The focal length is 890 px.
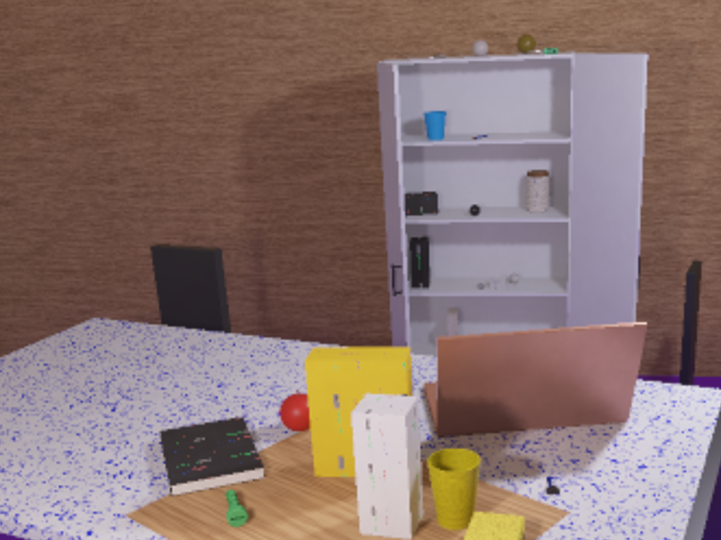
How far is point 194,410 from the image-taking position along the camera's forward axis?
1730 millimetres

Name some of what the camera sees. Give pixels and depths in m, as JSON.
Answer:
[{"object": "box", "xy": [388, 464], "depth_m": 1.206}, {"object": "cup", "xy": [454, 486], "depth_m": 1.215}, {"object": "book", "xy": [210, 456], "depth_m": 1.485}]

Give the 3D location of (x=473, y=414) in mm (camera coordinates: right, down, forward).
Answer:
(196, 252, 1514)

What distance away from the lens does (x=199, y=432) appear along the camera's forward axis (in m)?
1.582

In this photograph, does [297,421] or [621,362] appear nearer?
[621,362]

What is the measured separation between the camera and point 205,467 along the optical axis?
144.8 centimetres

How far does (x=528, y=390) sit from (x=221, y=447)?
0.536 meters

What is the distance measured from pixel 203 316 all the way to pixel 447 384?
58.18 inches

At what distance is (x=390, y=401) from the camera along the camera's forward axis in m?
1.229

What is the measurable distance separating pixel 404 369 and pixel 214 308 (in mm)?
1514

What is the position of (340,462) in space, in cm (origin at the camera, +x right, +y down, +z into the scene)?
(-3.2, 31.2, 141.5)

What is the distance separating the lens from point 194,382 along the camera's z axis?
1876 millimetres

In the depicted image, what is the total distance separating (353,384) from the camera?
1.375m

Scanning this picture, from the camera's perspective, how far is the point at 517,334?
1420 mm

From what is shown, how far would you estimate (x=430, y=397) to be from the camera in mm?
1685

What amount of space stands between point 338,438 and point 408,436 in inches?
9.25

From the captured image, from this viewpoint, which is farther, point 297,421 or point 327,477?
point 297,421
